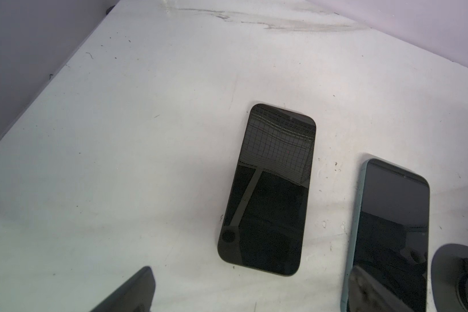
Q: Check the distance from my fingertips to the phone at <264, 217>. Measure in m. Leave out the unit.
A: 0.083
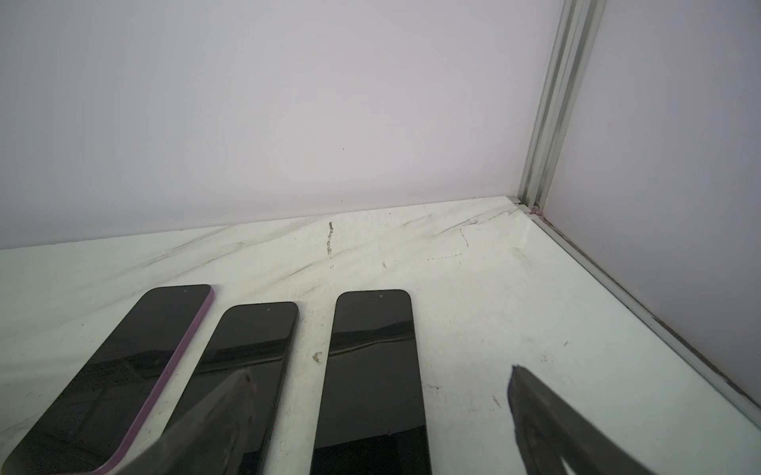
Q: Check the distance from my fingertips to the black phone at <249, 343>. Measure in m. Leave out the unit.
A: 0.174
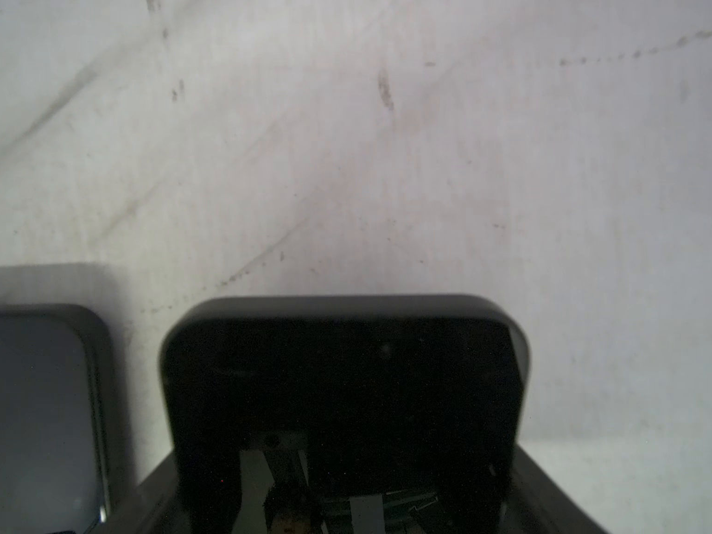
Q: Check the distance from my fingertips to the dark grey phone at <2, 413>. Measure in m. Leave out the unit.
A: 0.096
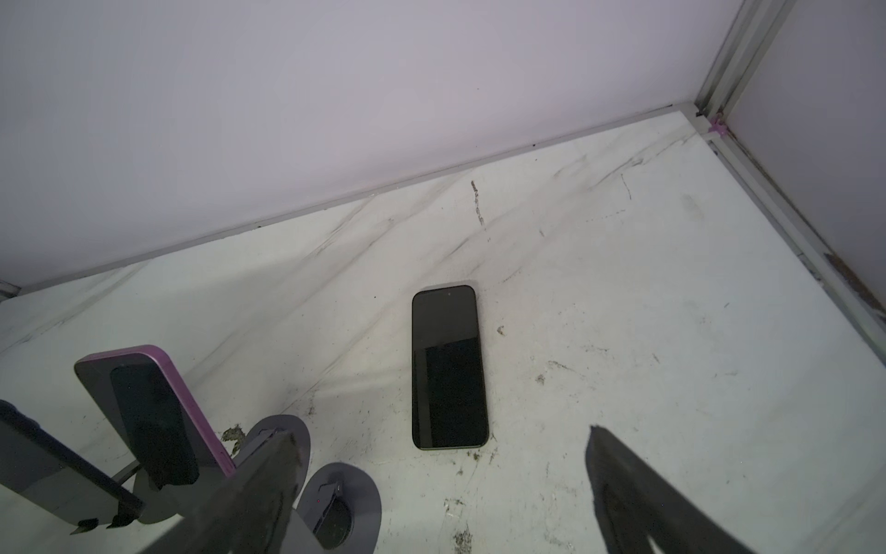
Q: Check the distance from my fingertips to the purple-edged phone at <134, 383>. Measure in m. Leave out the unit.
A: 0.228
